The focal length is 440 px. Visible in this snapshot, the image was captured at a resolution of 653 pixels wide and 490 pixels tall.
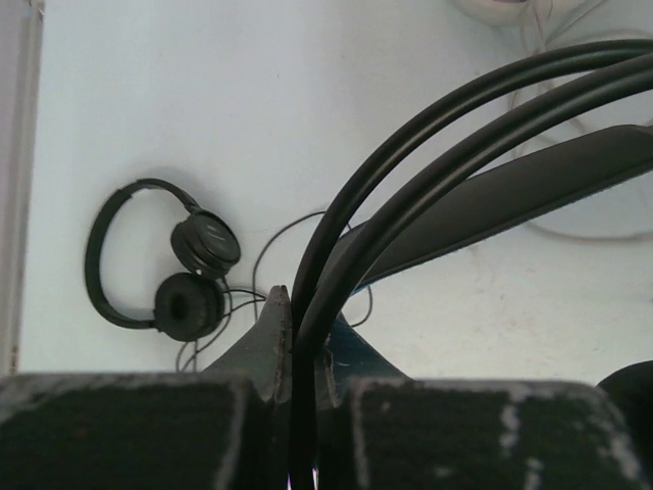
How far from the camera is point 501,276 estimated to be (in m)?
0.431

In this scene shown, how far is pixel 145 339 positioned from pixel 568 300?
1.406ft

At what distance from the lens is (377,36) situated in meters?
0.489

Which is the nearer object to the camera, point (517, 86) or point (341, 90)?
point (517, 86)

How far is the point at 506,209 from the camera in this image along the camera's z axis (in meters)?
0.097

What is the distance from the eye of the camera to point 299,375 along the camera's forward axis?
0.094 m

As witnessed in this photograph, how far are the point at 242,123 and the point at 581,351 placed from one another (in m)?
0.415

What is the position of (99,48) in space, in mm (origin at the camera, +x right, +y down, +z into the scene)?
(-283, -244, 533)

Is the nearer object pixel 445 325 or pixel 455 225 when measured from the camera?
pixel 455 225

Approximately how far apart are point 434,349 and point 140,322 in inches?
11.80

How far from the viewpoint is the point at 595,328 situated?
16.26 inches

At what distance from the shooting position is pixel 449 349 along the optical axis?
42.5cm

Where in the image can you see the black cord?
(408, 134)

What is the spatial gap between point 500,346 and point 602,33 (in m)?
0.339

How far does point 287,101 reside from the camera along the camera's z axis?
0.489m

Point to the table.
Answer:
(285, 102)

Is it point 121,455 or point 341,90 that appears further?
point 341,90

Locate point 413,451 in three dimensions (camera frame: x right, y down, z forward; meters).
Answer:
(0.006, 0.015, 0.032)

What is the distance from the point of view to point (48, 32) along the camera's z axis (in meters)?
0.547
